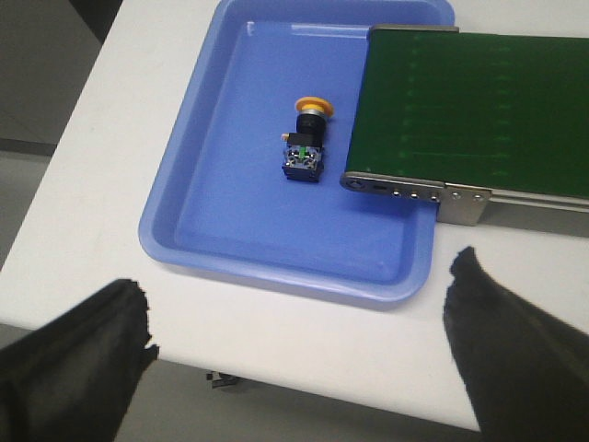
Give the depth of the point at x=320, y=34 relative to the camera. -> 0.509m
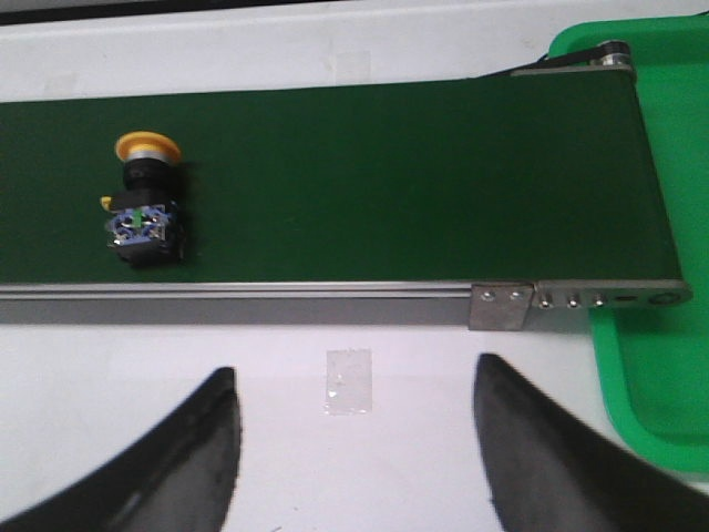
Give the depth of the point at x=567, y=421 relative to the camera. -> 0.085m
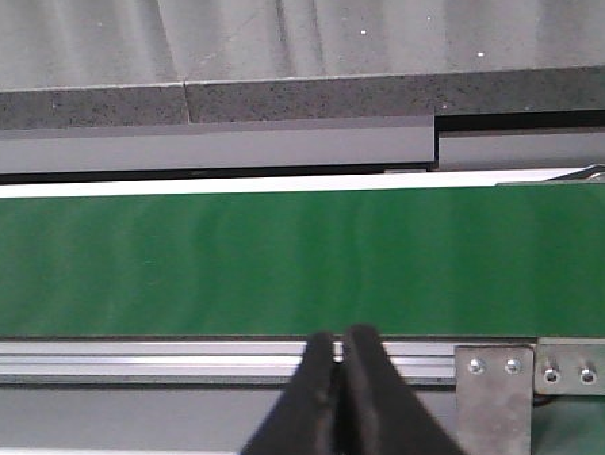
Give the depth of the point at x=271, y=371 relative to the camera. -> 0.314m
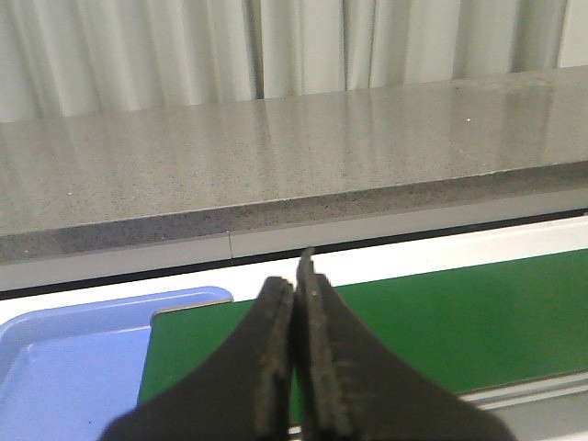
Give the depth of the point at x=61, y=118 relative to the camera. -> 1.128m
